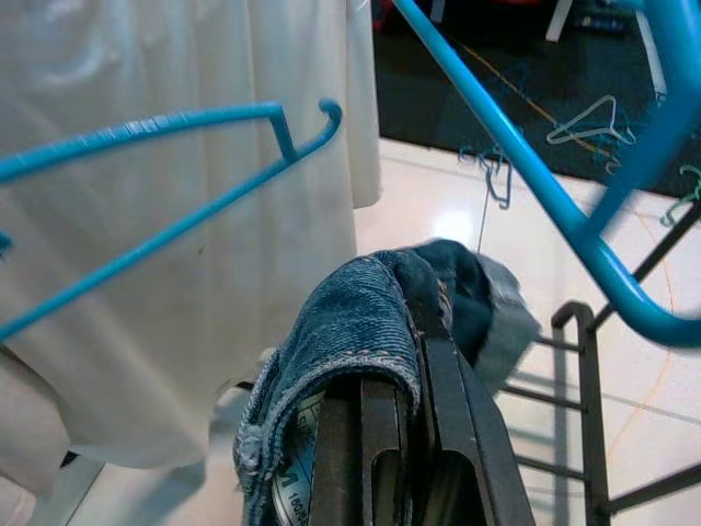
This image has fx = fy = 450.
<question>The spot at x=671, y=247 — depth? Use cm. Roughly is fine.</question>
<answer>58</answer>
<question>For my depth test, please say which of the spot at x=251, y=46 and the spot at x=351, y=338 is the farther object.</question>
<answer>spot at x=251, y=46</answer>
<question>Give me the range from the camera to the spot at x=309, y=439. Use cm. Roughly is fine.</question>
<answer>8</answer>
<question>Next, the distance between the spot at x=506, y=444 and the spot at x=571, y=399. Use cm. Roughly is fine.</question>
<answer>83</answer>
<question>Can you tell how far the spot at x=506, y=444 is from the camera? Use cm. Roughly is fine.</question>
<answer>7</answer>
